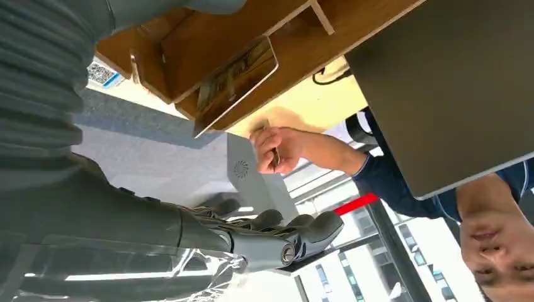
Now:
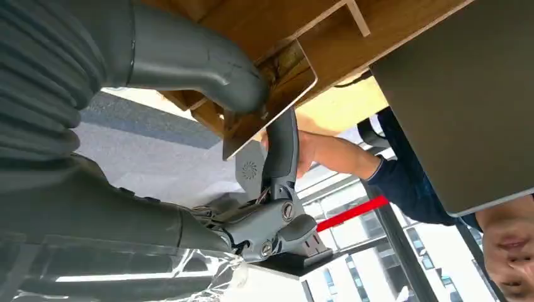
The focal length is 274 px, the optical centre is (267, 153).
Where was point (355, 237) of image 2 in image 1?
[348, 235]
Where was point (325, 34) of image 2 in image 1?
[297, 33]
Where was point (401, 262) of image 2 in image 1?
[393, 259]
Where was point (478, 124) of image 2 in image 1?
[443, 116]
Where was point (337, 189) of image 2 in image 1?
[329, 187]
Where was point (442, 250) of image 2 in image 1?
[432, 246]
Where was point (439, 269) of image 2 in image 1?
[430, 265]
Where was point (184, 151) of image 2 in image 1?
[176, 151]
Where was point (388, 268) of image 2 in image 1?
[381, 266]
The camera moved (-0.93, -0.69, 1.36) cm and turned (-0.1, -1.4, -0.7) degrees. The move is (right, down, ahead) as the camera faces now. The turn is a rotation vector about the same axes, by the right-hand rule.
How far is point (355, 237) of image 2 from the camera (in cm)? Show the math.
Match in image 1: (348, 235)
Lens distortion: small
With the camera's turn undone = (348, 235) rotated by (0.1, 1.4, 0.7) degrees = (354, 236)
Disparity in x = 354 - 355 = -1 px, too small to triangulate
Depth by eye ≈ 340.8 cm
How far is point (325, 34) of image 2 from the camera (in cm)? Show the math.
Match in image 1: (297, 33)
Lens distortion: small
With the camera's turn undone = (297, 33) rotated by (0.1, 1.4, 0.7) degrees = (305, 32)
Disparity in x = 305 - 325 = -20 px
Pixels from centre = 305 - 267 = 38 px
Depth = (focal length · move right - pixels from centre · move ahead) / disparity = (274 · (-0.93) - 38 · 1.36) / (-20) = (-254.82 - 51.68) / (-20) = -306.5 / (-20) = 15.3 cm
